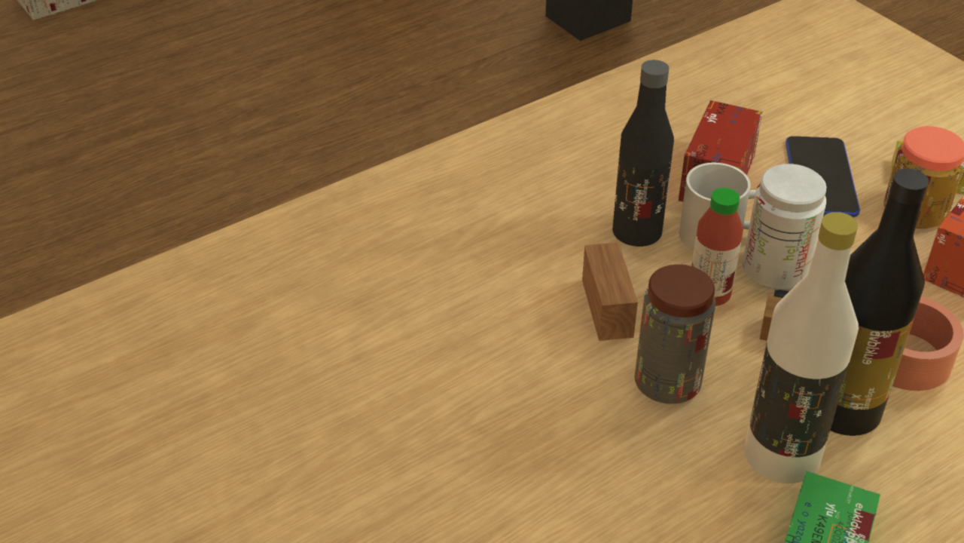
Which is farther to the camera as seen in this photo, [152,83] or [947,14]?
[947,14]

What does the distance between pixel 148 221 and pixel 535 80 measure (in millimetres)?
964

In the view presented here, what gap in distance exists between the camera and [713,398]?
4.358ft

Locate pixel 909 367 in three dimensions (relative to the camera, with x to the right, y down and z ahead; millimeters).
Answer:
(443, 100, 1317)

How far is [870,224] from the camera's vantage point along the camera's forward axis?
153.8cm

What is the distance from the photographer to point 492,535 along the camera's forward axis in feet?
3.936

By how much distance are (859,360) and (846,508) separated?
0.142 meters

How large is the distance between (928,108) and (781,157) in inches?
9.60

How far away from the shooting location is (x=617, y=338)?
1392 mm

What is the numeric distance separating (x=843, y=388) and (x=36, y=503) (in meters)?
0.794

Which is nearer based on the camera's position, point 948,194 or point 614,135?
point 948,194

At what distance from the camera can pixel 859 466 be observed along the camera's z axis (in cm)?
126.2

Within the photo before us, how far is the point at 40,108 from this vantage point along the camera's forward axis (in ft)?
9.536

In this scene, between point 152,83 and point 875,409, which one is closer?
point 875,409

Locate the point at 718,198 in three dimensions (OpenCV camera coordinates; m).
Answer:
(0.252, -0.077, 1.353)

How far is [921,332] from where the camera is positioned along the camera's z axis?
54.71 inches

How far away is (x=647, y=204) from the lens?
1.463 m
